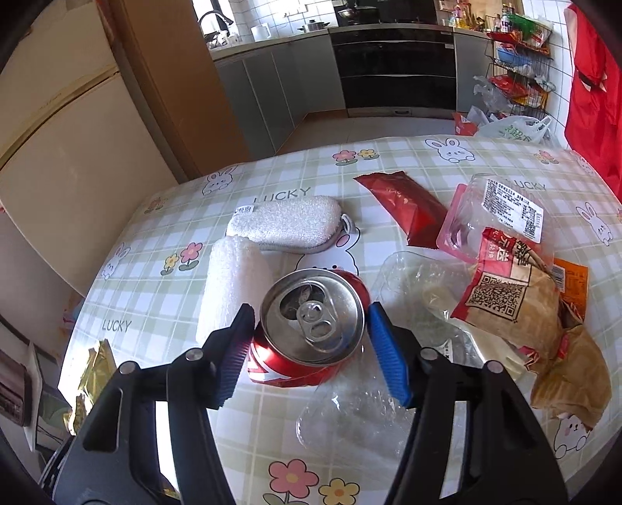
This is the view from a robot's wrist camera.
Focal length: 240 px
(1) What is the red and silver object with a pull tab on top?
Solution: It is a metal drink can.
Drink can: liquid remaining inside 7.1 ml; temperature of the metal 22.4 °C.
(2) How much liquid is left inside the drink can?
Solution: The drink can has 7.1 ml of liquid left inside.
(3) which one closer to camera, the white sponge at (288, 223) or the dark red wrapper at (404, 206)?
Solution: The dark red wrapper is closest.
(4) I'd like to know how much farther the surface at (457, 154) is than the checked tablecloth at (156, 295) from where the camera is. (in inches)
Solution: Around 2.2 inches deeper.
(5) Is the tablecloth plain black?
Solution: No, it isn't.
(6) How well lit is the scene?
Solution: Brightly and fairly evenly lit.
